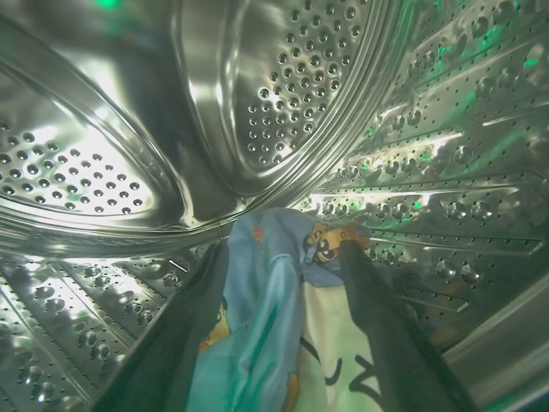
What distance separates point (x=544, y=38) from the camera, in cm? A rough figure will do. About 15 cm
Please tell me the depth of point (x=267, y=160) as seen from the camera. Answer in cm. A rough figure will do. About 32 cm
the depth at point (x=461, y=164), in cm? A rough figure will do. About 20 cm
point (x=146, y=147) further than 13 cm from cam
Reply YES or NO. YES
